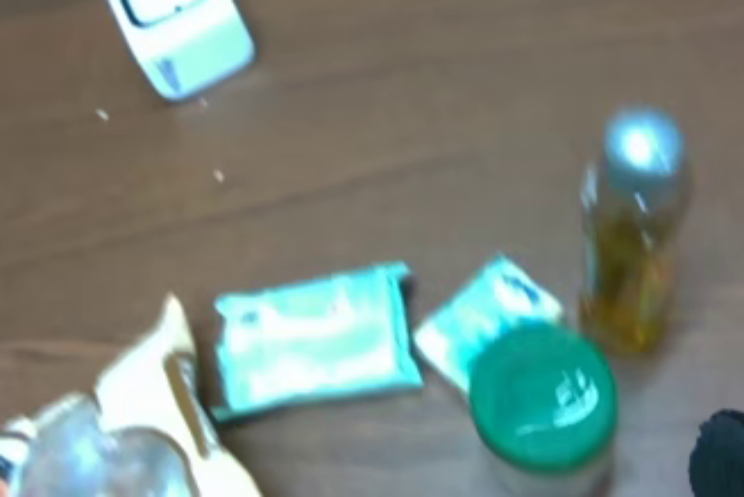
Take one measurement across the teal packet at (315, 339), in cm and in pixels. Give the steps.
Actual size: about 11.8 cm
Endpoints: (218, 357), (404, 324)
Size in the image = sqrt((404 - 218)^2 + (357 - 324)^2) = 189 px
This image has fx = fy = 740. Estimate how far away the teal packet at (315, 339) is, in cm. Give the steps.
Depth = focal length * actual size / size in the image = 740 * 11.8 / 189 = 46.2 cm
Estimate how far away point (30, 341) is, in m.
0.520
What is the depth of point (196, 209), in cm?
55.3
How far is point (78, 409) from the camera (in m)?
0.432
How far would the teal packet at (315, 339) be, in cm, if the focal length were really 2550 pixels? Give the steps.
Depth = focal length * actual size / size in the image = 2550 * 11.8 / 189 = 159.2 cm
